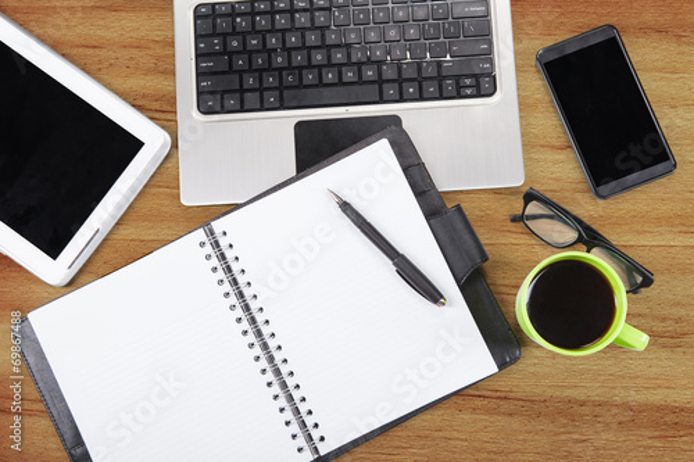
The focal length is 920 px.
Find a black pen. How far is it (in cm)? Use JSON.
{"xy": [393, 254], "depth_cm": 84.1}
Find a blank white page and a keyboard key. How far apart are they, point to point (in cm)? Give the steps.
Blank white page: pixel (357, 298), depth ≈ 85.2 cm
Keyboard key: pixel (332, 96), depth ≈ 87.1 cm
Offset in the image plane ≈ 19.1 cm
Depth offset = 87.1 - 85.2 = 1.9 cm
Total distance = sqrt(offset in the image plane^2 + depth offset^2) = sqrt(19.1^2 + 1.9^2) = 19.2 cm
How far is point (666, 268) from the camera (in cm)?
86.9
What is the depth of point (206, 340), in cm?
85.3
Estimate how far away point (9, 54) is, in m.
0.856
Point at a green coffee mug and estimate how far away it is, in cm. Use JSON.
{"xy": [618, 322], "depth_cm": 79.1}
